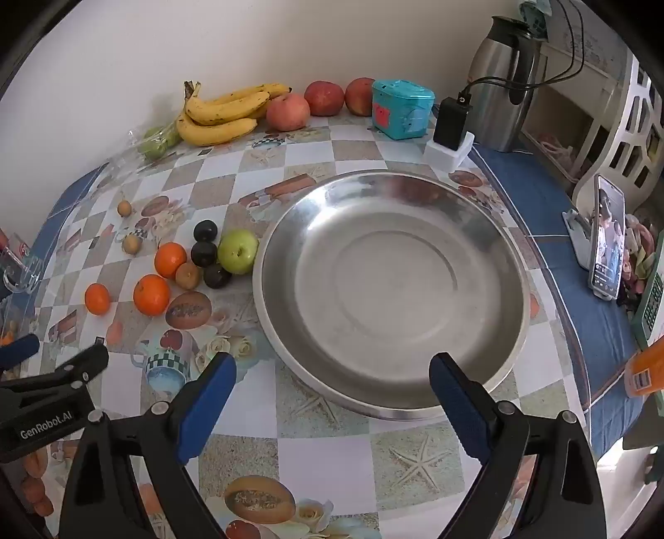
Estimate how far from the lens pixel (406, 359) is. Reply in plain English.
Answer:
I'd say 0.18 m.
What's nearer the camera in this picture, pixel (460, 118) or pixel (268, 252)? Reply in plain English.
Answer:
Looks like pixel (268, 252).
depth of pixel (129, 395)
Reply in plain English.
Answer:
That's 0.17 m.
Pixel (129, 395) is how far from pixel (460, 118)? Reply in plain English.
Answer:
approx 0.47 m
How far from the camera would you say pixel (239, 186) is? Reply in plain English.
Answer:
Estimated at 0.29 m.
